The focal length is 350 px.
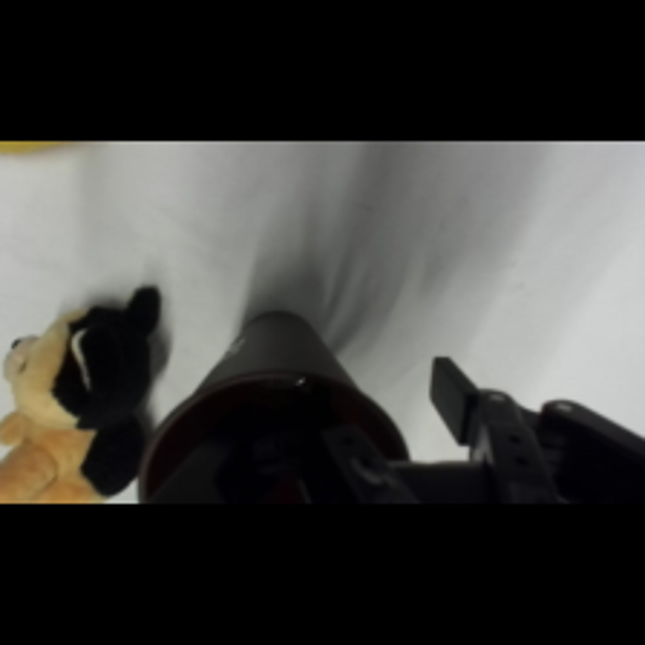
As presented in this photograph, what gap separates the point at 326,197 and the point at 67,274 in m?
0.166

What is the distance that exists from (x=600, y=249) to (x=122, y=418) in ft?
1.078

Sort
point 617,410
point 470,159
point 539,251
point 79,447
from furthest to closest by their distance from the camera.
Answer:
point 617,410 > point 539,251 > point 470,159 > point 79,447

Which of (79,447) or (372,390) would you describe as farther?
(372,390)

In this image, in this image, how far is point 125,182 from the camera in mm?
201

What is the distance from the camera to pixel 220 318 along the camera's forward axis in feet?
0.756

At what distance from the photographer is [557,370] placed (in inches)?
10.57

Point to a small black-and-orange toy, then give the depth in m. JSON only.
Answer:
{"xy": [79, 404], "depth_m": 0.172}

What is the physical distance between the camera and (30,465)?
0.182 meters

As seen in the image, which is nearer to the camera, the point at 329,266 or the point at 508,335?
the point at 329,266

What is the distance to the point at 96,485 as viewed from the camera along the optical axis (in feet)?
0.669

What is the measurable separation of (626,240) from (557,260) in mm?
51

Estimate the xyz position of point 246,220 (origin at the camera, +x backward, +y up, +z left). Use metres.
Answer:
(-0.214, 0.066, 0.048)

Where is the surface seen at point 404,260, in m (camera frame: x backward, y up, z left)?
(-0.231, 0.044, -0.054)

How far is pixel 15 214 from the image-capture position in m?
0.201

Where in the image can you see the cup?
[274,381]

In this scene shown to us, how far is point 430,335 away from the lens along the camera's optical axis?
24.9 cm

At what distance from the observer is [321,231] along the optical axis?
220 mm

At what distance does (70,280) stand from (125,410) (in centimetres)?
9.1
